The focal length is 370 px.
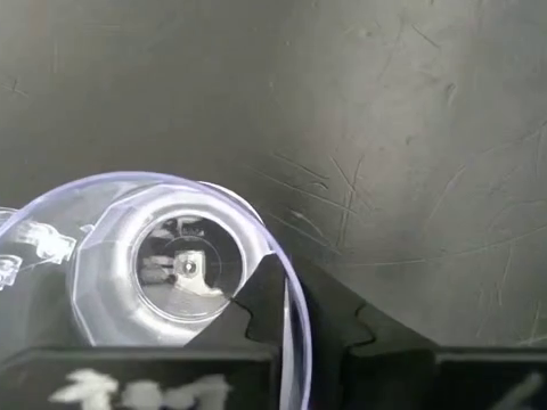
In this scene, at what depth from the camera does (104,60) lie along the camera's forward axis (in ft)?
0.487

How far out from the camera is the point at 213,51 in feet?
0.485

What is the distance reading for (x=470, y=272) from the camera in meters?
0.149

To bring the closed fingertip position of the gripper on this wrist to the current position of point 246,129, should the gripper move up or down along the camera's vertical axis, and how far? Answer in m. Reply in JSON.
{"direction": "up", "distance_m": 0.050}

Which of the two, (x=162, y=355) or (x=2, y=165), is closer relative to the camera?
(x=162, y=355)

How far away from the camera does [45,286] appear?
0.133 m

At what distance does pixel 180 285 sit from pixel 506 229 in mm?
129

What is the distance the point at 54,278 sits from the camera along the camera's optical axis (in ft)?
0.435

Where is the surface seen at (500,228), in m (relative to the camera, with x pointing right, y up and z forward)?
(0.088, -0.009, 0.148)

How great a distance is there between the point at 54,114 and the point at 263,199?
0.096 m

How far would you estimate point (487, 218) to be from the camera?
14.8 centimetres

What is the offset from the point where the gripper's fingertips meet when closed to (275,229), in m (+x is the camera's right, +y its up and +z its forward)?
(-0.002, 0.009, 0.040)

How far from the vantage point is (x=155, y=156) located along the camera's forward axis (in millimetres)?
150

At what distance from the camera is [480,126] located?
5.79 inches

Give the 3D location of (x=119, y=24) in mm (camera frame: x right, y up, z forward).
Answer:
(-64, 75, 148)

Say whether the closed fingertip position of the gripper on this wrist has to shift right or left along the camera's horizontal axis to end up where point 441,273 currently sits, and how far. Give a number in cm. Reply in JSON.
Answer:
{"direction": "right", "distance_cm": 6.3}

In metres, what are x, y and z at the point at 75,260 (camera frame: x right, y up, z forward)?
(-0.075, -0.021, 0.133)

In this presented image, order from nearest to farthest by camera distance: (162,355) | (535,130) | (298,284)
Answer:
(162,355)
(298,284)
(535,130)

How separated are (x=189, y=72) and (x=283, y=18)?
4.3cm

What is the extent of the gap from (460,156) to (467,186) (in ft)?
0.039

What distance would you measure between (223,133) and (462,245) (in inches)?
4.09

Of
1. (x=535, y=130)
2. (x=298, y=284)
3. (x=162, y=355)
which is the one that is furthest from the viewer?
(x=535, y=130)

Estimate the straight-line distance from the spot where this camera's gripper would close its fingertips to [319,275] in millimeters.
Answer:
21

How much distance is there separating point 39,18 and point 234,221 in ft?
0.394

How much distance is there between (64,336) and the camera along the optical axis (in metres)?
0.134

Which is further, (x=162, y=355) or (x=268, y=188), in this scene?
(x=268, y=188)

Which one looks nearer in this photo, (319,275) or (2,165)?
(319,275)
